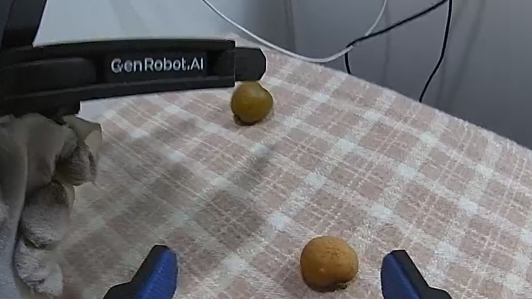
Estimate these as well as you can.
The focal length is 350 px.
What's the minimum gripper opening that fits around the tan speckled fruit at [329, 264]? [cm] around 3.0 cm
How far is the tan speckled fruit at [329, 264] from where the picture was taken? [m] around 0.170 m
